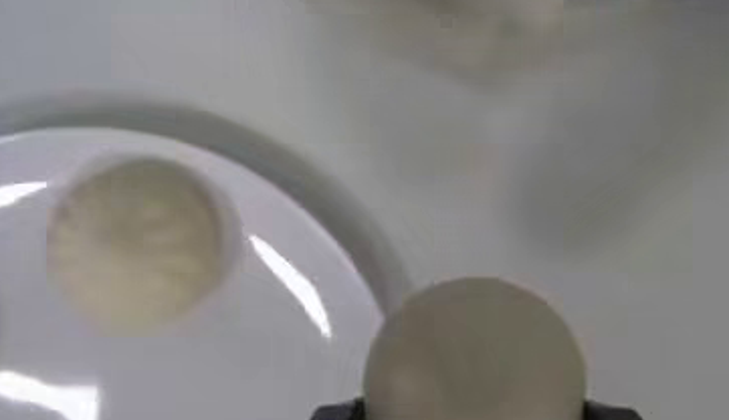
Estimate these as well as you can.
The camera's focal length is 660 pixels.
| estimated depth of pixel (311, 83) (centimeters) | 40 |
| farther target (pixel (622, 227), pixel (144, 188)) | pixel (622, 227) |
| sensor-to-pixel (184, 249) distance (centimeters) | 33 |
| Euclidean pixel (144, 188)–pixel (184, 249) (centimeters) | 4 |
